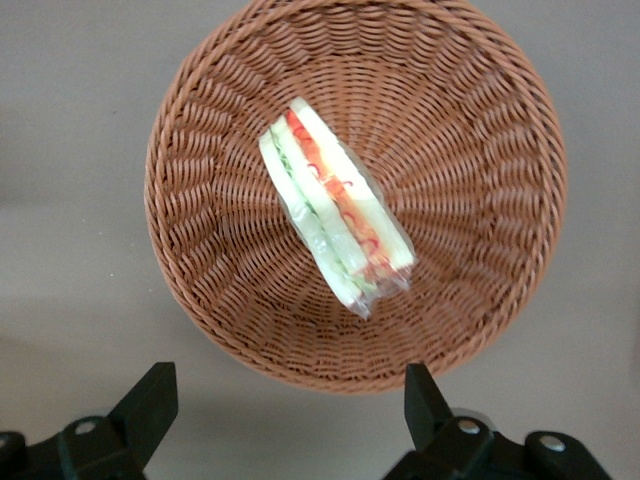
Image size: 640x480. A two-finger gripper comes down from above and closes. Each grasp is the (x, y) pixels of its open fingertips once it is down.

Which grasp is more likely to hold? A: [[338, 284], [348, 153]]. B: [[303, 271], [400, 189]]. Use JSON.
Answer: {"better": "B", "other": "slips"}

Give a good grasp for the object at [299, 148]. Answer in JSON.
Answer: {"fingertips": [[290, 259], [399, 181]]}

